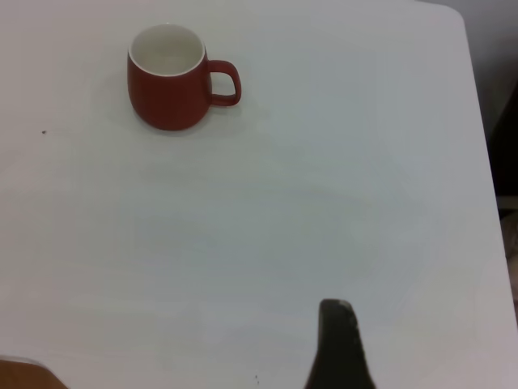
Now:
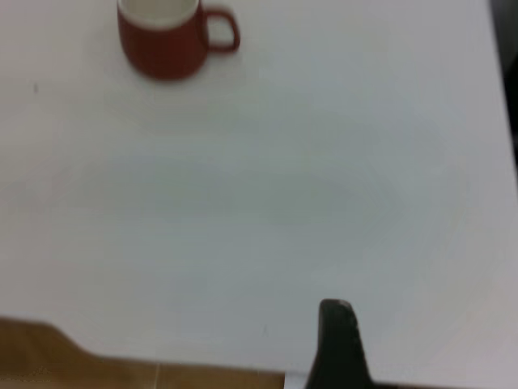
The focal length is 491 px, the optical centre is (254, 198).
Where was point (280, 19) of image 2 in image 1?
[279, 77]
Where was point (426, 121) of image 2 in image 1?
[417, 175]
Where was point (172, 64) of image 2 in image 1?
[176, 114]
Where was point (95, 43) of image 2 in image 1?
[104, 93]
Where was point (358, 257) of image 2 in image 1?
[353, 303]
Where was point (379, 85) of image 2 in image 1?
[371, 140]
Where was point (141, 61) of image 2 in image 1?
[146, 110]
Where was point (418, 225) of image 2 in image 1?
[410, 273]
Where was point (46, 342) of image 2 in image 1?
[36, 381]
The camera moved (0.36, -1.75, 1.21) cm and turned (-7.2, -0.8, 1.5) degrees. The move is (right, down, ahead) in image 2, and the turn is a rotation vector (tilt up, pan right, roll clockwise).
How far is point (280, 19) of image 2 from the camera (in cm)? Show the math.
Same point in image 1: (279, 77)
Lens distortion: small
Corrected for the turn = (279, 77) rotated by (7.2, 0.8, -1.5) degrees = (283, 8)
Parallax in y = 8 − 19 = -11 px
Pixels from centre = 8 − 198 = -190 px
Depth = (focal length × move down − pixels from centre × move ahead) ÷ parallax = (491 × (-1.75) − (-190) × 1.21) ÷ (-11) = (-859.25 − (-229.9)) ÷ (-11) = -629.35 ÷ (-11) = 57.2 cm
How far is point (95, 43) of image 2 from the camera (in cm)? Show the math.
Same point in image 1: (104, 93)
Lens distortion: small
Corrected for the turn = (104, 93) rotated by (7.2, 0.8, -1.5) degrees = (103, 31)
Parallax in y = 31 − 43 = -12 px
Pixels from centre = 31 − 198 = -167 px
Depth = (focal length × move down − pixels from centre × move ahead) ÷ parallax = (491 × (-1.75) − (-167) × 1.21) ÷ (-12) = (-859.25 − (-202.07)) ÷ (-12) = -657.18 ÷ (-12) = 54.8 cm
